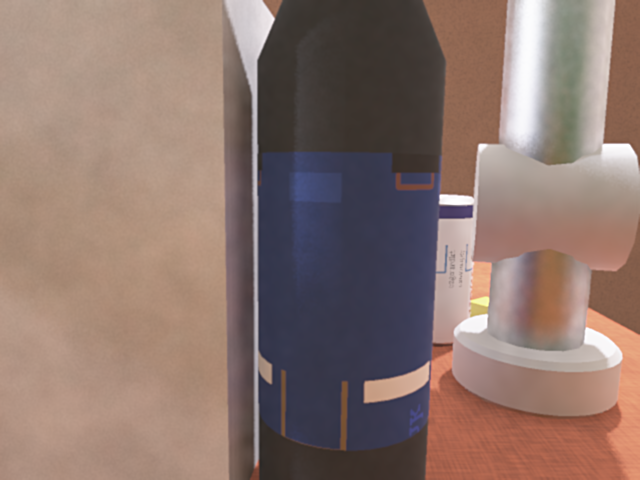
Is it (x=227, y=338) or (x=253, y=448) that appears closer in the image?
(x=227, y=338)

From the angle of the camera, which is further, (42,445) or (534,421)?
(534,421)

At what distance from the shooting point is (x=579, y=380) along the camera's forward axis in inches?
11.02

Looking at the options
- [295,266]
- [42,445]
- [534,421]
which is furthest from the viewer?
[534,421]

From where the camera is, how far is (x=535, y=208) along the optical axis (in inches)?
11.09

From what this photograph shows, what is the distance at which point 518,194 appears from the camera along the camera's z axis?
0.935 ft

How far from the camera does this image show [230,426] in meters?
0.192

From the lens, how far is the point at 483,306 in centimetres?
43.4

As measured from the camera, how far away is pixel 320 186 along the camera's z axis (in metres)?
0.170

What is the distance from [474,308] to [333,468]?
29.2 cm

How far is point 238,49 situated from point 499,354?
0.228 metres

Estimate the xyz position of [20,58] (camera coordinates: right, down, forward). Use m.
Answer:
(-0.109, -0.066, 0.177)

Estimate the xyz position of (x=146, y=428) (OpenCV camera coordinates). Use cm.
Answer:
(-6.9, 7.5, 19.3)

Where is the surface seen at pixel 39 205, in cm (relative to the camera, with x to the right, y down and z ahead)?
(-10.6, -1.3, 18.4)

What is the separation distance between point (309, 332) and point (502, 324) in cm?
18.3

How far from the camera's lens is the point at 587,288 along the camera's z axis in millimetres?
305

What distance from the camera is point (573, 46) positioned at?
0.278 m

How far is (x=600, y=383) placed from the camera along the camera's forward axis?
0.284 meters

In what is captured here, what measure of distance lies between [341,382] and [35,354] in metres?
0.122

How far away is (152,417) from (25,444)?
0.058 meters

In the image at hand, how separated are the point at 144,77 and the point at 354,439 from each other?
0.152m

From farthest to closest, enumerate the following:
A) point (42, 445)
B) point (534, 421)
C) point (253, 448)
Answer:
1. point (534, 421)
2. point (253, 448)
3. point (42, 445)

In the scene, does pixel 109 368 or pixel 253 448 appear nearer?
pixel 109 368
